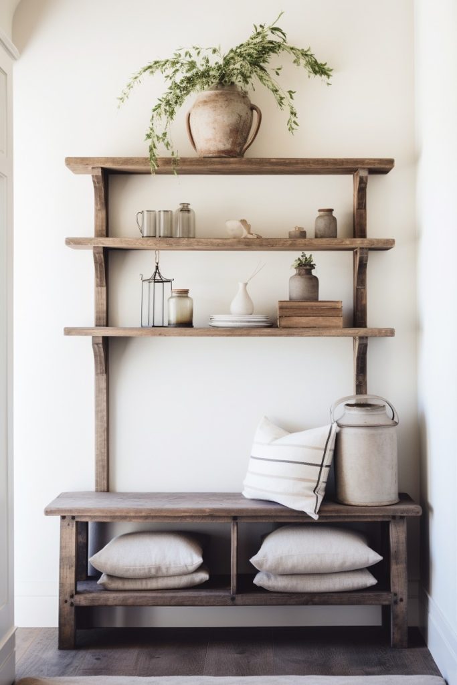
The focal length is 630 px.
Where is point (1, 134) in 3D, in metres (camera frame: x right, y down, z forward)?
(-0.84, -0.77, 2.33)

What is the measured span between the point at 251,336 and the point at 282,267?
1.41 feet

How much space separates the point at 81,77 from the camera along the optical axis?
2.86 meters

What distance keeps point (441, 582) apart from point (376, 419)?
2.23 ft

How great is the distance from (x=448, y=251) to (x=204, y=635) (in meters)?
1.89

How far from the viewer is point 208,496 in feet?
9.02

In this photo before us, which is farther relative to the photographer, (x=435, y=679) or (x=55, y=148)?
(x=55, y=148)

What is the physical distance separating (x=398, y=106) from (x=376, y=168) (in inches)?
14.8

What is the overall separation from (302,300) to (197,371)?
58cm

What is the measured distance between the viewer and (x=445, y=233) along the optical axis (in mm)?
2430

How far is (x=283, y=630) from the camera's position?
2766mm

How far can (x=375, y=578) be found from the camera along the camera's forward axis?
266 centimetres

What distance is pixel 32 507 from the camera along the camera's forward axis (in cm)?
286

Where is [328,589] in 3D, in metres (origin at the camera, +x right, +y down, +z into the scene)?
(0.40, 0.99, 2.51)

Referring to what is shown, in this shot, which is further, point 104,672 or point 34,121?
point 34,121

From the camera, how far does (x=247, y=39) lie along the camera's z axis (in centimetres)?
282

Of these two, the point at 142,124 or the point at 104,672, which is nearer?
the point at 104,672

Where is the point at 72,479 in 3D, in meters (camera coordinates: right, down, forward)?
(-0.71, 0.62, 2.87)

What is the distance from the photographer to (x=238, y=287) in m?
2.84

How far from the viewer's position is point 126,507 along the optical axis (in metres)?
2.56

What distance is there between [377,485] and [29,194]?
199 cm
